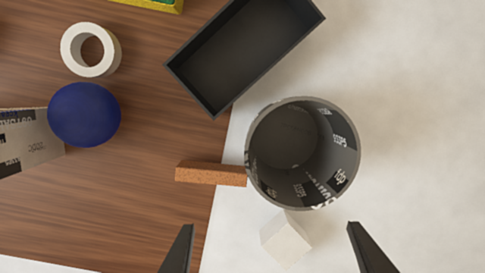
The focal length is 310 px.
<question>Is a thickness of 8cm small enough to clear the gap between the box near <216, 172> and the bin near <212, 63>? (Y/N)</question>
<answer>N.</answer>
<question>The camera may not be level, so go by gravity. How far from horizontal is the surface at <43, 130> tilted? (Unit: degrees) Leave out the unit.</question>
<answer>90</answer>
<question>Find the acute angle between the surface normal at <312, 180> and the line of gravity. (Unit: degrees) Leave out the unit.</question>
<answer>86</answer>
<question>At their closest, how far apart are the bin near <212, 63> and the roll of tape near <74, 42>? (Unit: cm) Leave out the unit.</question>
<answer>5</answer>
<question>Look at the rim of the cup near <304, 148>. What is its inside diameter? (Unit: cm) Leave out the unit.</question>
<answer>8</answer>
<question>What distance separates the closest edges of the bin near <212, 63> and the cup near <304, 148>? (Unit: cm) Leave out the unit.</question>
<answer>2</answer>
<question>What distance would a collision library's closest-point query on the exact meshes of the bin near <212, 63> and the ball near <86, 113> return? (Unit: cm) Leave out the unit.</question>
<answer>6</answer>
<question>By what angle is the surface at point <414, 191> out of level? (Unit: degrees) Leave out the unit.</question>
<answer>0</answer>
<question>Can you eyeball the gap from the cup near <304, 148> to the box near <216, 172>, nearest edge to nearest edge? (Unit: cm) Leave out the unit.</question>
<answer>1</answer>
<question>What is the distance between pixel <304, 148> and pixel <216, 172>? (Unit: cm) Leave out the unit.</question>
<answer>9</answer>
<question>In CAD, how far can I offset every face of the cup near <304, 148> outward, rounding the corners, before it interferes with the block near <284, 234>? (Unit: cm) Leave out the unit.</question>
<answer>4</answer>
